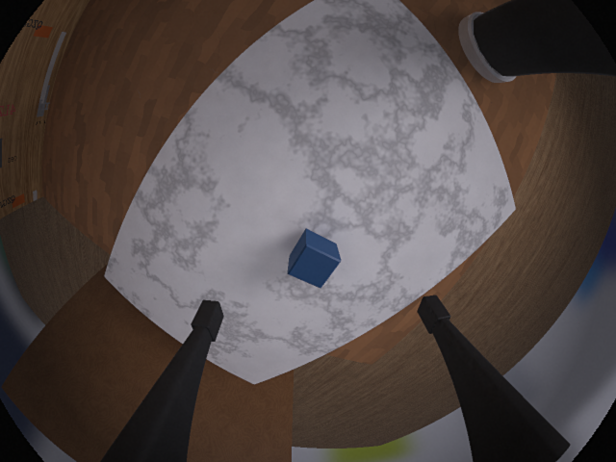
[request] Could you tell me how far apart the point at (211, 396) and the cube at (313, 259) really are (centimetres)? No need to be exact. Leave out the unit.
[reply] 52
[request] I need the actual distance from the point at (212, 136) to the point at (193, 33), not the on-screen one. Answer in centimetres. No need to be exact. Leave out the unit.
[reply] 12
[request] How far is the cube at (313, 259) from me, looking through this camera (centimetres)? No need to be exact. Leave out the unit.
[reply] 19
